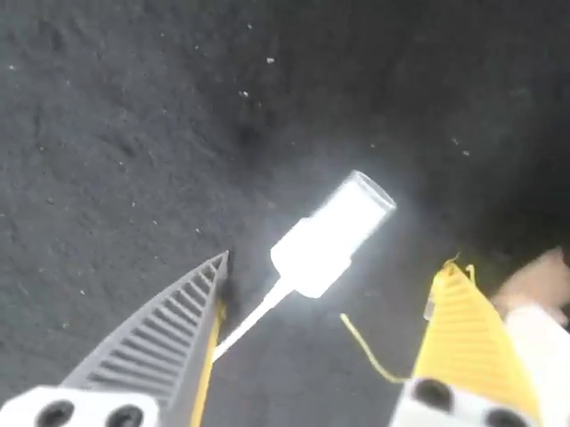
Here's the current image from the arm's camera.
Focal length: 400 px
The scene depth at the point at [100, 157] is 16 centimetres.
The point at [287, 169] lies at roughly 15 centimetres from the camera.
The camera sees the point at [252, 139] at a depth of 14 centimetres.
Along the camera's viewing axis, the point at [419, 52] is 13 centimetres out.
The camera sees the point at [29, 189] at a depth of 17 centimetres.
Between the point at [287, 169] and the point at [180, 123], the distance is 4 centimetres.
The z-distance from the camera to the point at [180, 123] is 15 centimetres.
